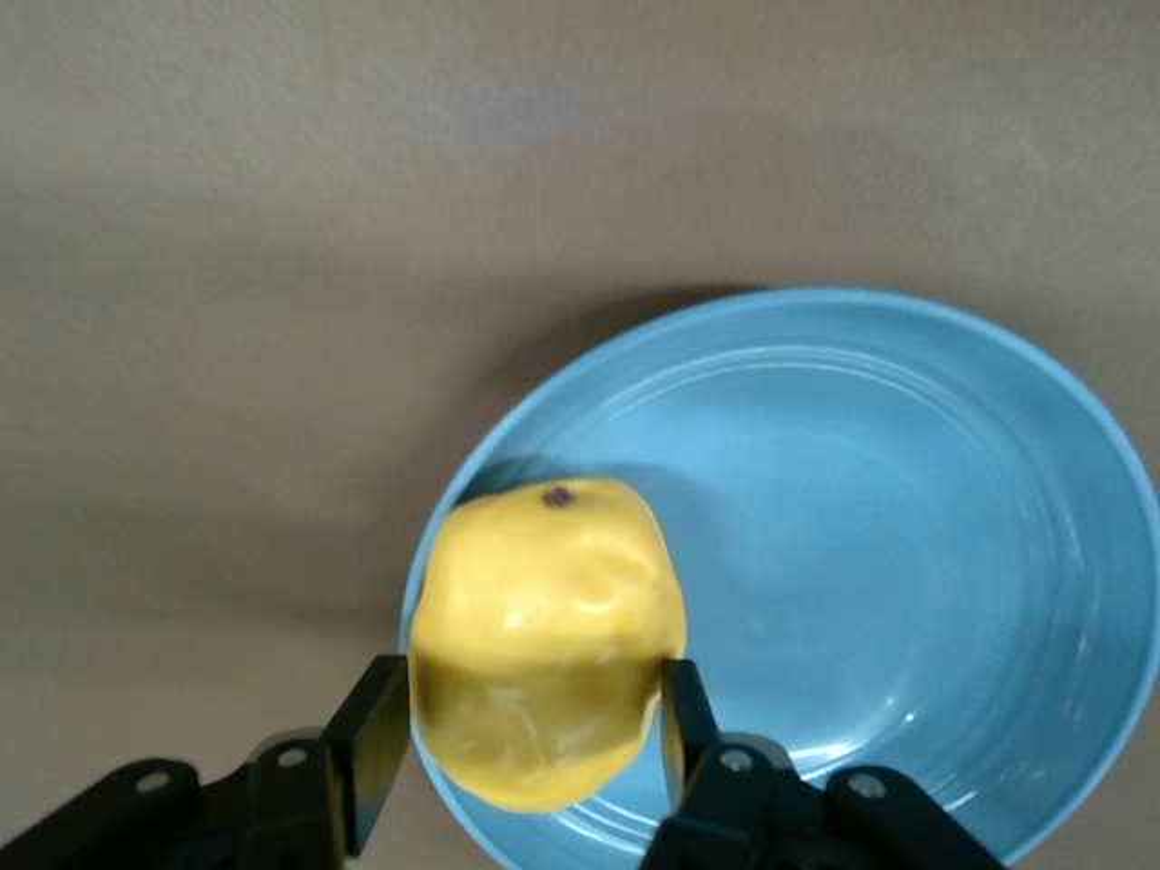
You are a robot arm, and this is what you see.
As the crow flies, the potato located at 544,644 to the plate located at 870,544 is ten centimetres.
